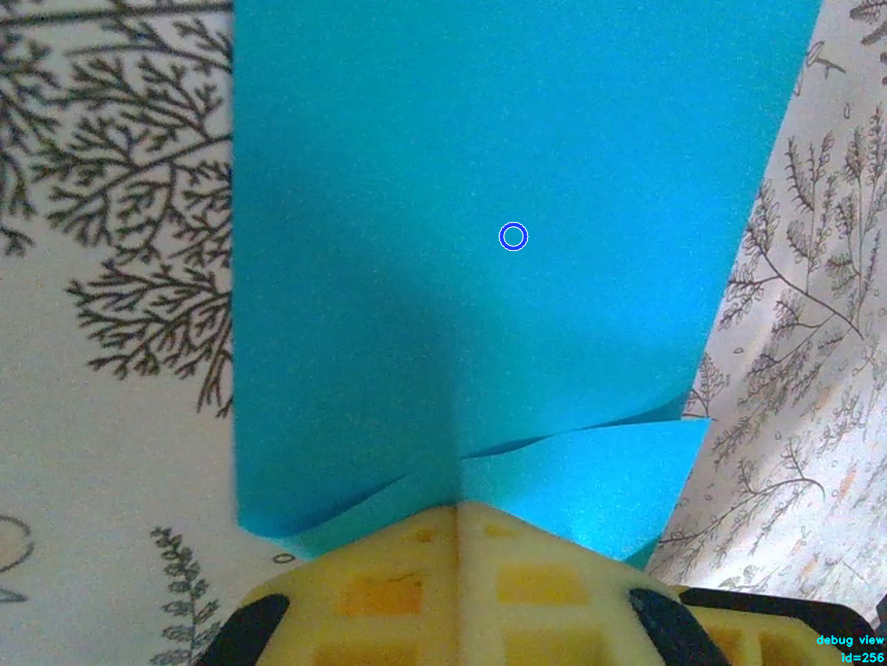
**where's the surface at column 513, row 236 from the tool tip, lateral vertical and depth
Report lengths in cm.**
right: 0.8, up: 5.0, forward: 0.9

